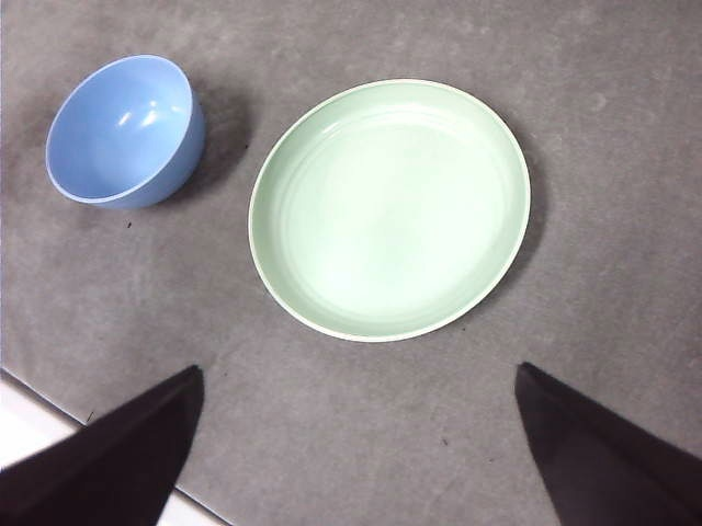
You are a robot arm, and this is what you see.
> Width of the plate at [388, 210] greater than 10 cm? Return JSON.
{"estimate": true}
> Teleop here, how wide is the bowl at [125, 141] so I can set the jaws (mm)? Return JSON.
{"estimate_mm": 133}
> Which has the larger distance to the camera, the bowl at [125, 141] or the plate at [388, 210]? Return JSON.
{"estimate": "bowl"}
